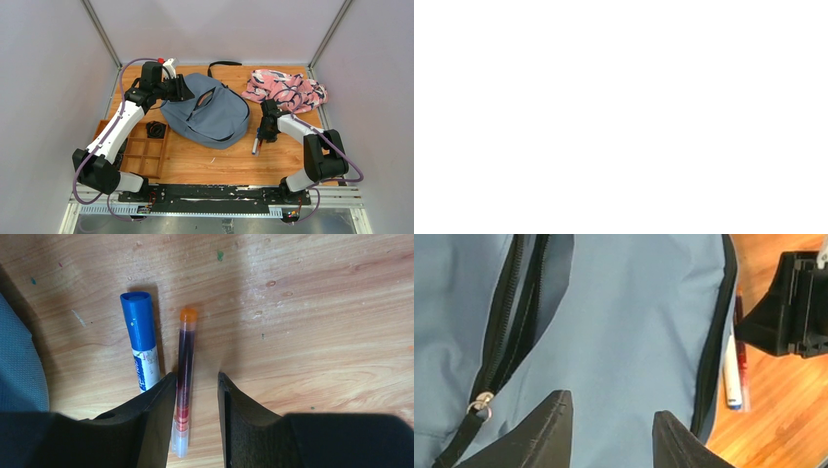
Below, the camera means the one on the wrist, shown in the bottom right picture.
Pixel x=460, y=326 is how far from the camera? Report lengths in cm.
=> It's 24.7 cm away.
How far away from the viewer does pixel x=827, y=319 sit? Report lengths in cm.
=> It's roughly 43.0 cm from the lens.
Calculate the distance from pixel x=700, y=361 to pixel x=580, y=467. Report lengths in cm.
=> Approximately 14.7 cm.
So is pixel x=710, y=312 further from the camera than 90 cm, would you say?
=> No.
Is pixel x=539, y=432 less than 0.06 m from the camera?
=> No.
